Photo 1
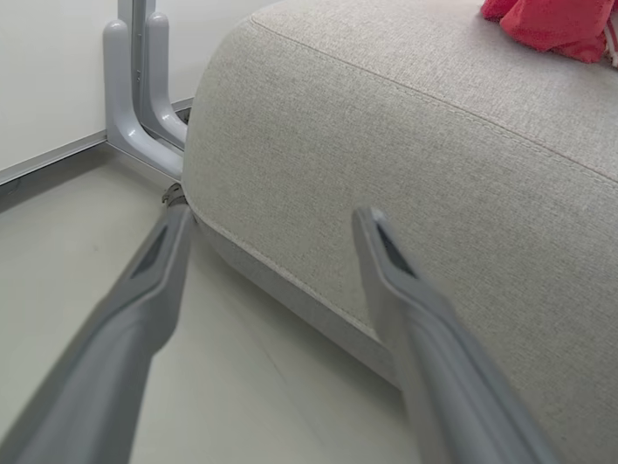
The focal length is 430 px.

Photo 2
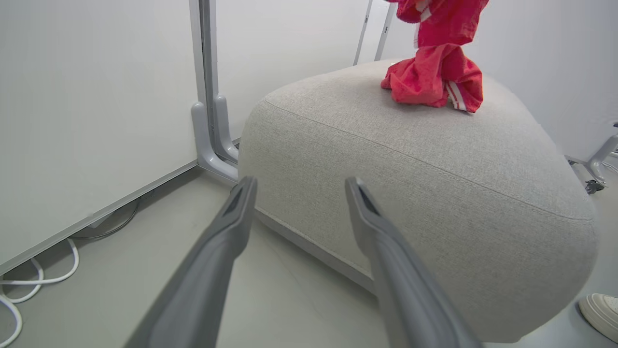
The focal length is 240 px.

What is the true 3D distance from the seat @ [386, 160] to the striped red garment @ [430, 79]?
0.138m
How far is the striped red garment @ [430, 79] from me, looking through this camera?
0.336m
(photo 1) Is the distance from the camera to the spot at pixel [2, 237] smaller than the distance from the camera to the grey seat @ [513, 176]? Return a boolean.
false
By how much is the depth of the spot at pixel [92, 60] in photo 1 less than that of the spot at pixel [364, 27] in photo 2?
0.789m
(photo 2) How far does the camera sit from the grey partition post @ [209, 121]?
0.659m
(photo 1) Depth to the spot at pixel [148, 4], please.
0.552m
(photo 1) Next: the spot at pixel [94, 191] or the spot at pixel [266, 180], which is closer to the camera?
the spot at pixel [266, 180]
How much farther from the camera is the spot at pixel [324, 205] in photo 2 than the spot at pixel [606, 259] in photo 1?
0.103m
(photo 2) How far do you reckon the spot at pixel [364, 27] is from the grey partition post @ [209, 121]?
1.102m
